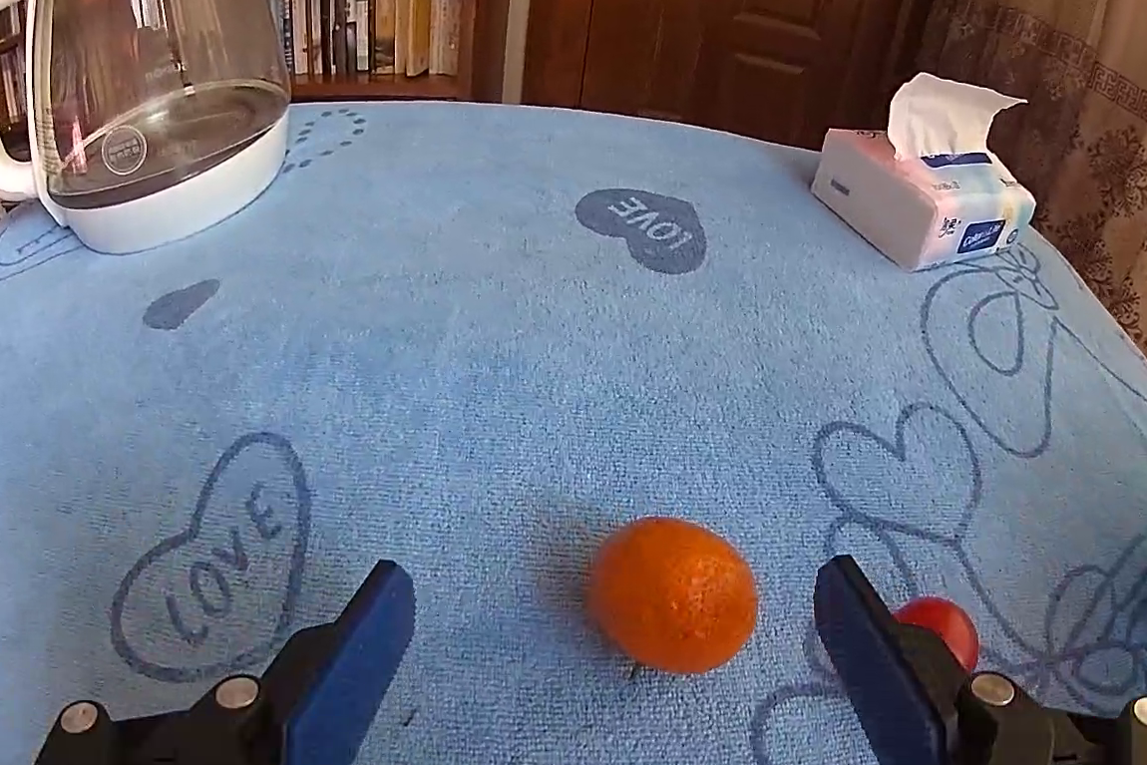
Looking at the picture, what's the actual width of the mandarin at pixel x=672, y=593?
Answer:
40 millimetres.
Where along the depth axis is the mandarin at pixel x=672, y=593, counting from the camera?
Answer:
124 millimetres.
